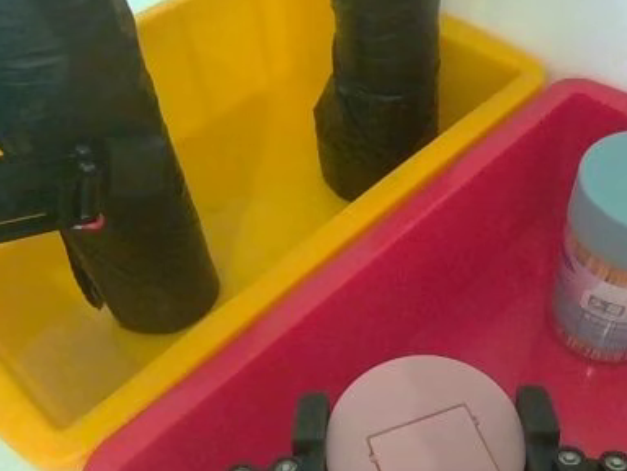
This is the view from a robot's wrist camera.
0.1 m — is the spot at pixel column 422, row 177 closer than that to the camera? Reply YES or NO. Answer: NO
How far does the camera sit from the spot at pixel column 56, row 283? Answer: ~0.314 m
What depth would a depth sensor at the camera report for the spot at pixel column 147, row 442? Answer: ~0.176 m
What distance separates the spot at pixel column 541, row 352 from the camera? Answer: ~0.252 m
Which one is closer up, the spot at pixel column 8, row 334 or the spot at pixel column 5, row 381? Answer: The spot at pixel column 5, row 381
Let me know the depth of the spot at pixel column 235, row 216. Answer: ~0.333 m
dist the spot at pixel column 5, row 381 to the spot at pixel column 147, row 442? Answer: ~0.051 m
